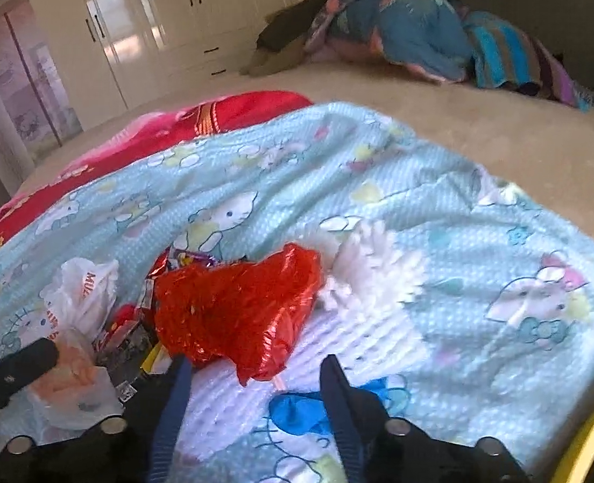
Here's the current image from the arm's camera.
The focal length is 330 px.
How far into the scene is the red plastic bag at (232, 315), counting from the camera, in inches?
5.6 inches
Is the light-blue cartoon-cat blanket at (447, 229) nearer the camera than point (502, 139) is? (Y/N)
Y
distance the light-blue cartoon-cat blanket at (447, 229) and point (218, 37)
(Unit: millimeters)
2690 millimeters
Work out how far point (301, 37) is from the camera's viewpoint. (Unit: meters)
1.292 meters
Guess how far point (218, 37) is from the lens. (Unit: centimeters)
226.7 centimeters
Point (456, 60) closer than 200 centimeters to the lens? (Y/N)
Y
